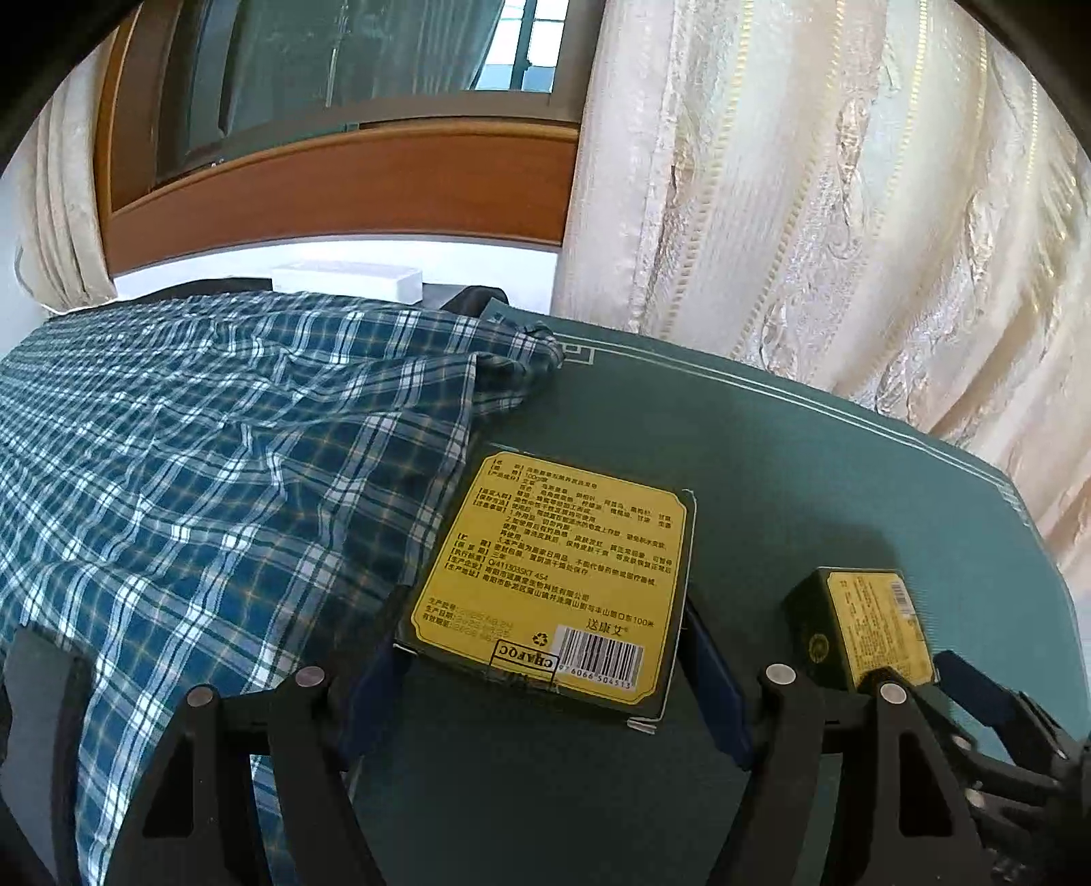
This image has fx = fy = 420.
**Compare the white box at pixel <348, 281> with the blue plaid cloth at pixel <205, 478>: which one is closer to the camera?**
That's the blue plaid cloth.

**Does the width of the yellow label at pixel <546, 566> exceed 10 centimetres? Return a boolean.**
False

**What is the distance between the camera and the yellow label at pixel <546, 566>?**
About 3.9 inches from the camera.

